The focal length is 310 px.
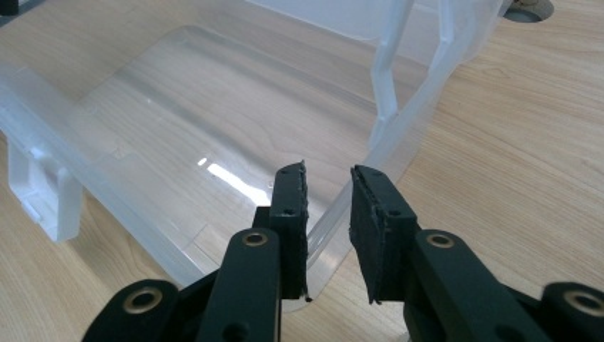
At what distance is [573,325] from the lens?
0.169ft

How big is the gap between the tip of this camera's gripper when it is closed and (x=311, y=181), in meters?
0.116

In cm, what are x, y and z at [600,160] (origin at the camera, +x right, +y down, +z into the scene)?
(20.4, -0.7, 21.0)

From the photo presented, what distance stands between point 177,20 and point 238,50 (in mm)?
108

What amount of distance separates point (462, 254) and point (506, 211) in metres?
0.167

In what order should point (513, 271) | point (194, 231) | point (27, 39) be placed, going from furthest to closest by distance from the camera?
point (27, 39) → point (194, 231) → point (513, 271)

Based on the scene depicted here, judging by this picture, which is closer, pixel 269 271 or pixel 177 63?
pixel 269 271

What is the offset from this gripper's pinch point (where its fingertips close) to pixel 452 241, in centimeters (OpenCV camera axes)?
(2.6, 1.0, -4.2)

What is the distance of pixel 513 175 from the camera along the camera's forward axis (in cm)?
21.2

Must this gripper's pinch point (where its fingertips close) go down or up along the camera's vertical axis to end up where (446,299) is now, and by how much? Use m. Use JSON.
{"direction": "down", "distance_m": 0.017}

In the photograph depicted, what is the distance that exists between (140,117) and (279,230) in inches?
10.39

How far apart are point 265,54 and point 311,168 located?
0.146 metres

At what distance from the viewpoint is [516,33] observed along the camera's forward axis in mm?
283

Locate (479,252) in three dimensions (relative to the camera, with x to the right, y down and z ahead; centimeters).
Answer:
(11.0, 5.1, 18.9)

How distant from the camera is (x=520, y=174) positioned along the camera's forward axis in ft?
0.695

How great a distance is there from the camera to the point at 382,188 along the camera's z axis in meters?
0.088

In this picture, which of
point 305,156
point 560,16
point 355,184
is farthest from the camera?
point 560,16

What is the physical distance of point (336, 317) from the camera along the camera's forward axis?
0.595 ft

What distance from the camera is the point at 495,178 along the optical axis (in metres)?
0.213

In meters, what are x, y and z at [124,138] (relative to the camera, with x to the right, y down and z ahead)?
(-0.159, -0.029, 0.277)

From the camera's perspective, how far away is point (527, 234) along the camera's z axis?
191mm

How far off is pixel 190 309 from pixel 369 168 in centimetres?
7.0

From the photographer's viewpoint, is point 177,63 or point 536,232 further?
point 177,63

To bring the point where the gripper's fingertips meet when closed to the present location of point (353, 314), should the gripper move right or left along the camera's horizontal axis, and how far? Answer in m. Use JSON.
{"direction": "right", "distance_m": 0.022}

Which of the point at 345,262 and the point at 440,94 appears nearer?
the point at 345,262

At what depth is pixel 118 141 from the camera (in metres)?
0.276

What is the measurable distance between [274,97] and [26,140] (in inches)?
6.95
